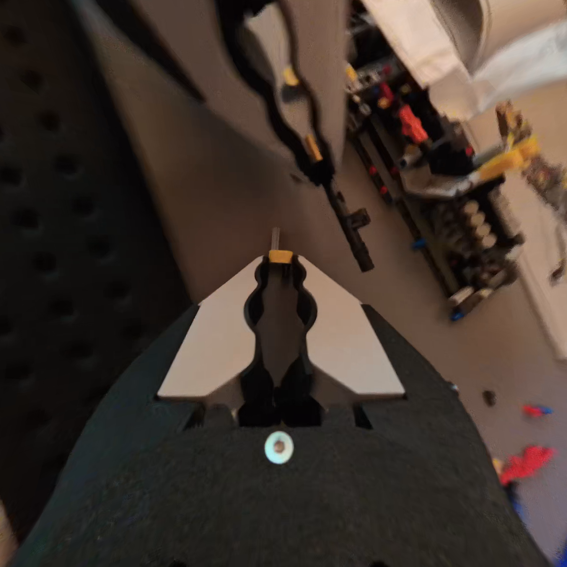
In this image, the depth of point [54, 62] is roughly 11.6 cm.
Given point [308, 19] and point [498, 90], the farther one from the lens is point [498, 90].
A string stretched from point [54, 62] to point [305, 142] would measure 12.9 cm.
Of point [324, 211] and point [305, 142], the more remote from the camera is point [324, 211].
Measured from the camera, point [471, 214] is 15.2 cm away.
